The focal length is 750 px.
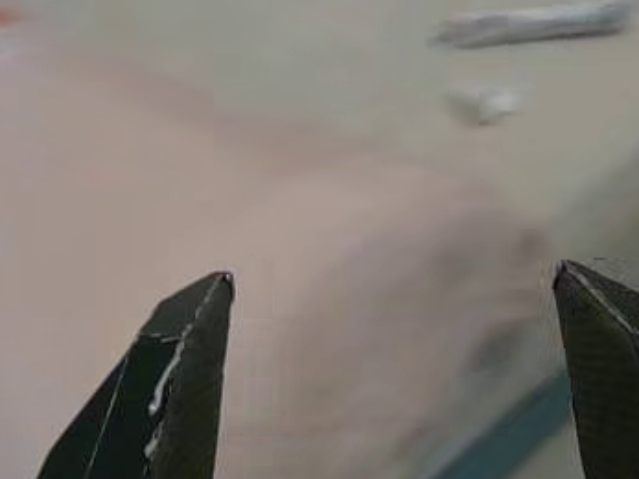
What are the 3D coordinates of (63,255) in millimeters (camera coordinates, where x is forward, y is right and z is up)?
(276, -93, -5)

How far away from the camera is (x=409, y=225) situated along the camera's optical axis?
31.2cm

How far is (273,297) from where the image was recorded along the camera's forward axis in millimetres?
269

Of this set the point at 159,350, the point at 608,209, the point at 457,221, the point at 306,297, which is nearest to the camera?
the point at 159,350

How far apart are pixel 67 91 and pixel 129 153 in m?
0.058

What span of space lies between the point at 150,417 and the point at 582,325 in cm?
6.0

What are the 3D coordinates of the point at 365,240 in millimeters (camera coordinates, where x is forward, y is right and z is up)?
(296, 18, 0)

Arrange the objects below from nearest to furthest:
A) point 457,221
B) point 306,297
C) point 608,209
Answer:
point 306,297
point 457,221
point 608,209

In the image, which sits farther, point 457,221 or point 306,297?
point 457,221

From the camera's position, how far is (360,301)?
28.9cm

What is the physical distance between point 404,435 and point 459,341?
0.053m

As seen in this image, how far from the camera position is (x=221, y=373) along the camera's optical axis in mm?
122

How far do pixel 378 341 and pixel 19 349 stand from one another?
0.131 metres

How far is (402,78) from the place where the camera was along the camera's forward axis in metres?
0.563

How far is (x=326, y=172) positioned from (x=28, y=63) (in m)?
0.159

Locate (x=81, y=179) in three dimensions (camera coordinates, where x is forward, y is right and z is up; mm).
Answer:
(298, -95, 24)

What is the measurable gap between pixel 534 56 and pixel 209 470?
0.529 metres

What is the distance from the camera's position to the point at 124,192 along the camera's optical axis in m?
0.294

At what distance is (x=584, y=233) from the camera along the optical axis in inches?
19.52

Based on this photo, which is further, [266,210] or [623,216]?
[623,216]

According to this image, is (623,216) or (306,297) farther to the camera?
(623,216)

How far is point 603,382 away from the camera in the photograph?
0.317 ft

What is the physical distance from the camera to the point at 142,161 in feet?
1.005
